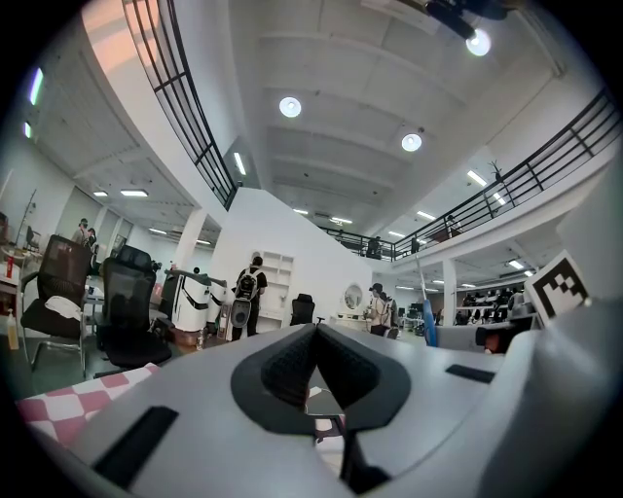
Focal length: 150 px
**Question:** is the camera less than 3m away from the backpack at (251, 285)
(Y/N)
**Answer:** Y

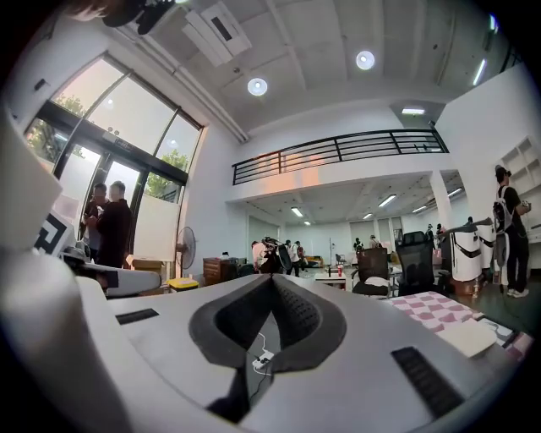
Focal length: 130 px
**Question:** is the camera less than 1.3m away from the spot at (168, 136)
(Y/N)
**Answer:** N

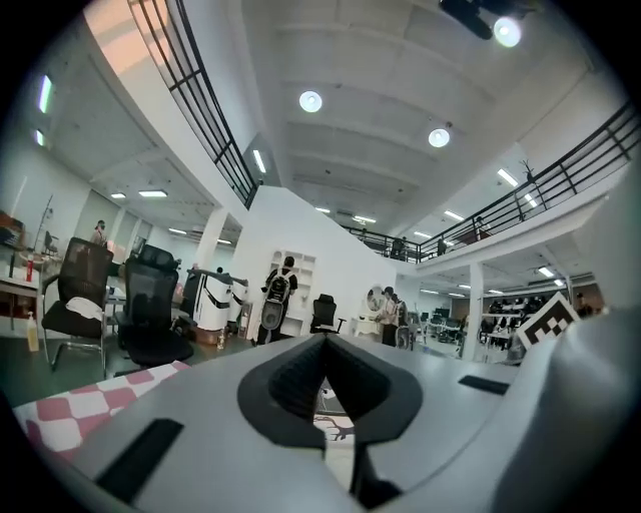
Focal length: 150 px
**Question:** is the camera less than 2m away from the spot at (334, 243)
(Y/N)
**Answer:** N

